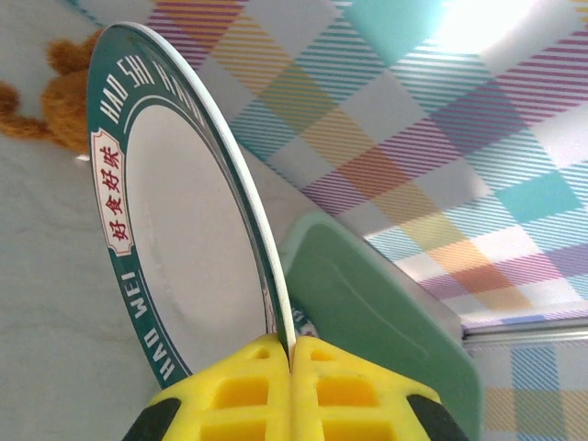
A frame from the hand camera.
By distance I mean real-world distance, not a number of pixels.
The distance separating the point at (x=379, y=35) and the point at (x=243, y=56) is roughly 18.3cm.
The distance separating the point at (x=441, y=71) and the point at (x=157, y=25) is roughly 38.0cm.
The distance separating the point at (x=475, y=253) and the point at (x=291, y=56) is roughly 48.6cm.
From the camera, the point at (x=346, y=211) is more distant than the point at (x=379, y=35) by 25.9cm.
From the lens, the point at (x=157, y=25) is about 49.1cm away.
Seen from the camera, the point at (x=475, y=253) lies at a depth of 67.3cm.
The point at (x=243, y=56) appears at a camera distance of 49.2cm.
